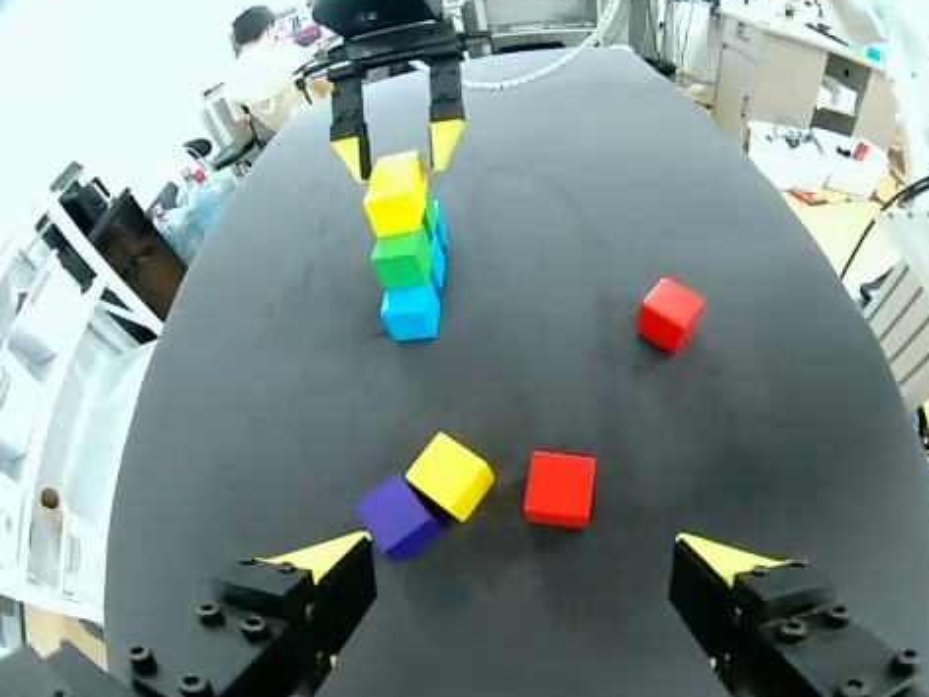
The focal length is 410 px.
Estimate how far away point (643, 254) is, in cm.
29.5
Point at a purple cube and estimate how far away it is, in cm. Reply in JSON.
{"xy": [391, 509], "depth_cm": 18.9}
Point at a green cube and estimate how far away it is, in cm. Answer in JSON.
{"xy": [399, 258], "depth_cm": 23.6}
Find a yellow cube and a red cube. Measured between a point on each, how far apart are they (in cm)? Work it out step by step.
Yellow cube: pixel (452, 478), depth ≈ 19.5 cm
Red cube: pixel (562, 480), depth ≈ 19.0 cm
Difference in the image plane ≈ 5.2 cm
Depth difference = 19.5 − 19.0 = 0.5 cm
Total distance = √(difference in the image plane² + depth difference²) = √(5.2² + 0.5²) = 5.2 cm
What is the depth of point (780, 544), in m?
0.18
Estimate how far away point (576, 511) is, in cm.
18.2
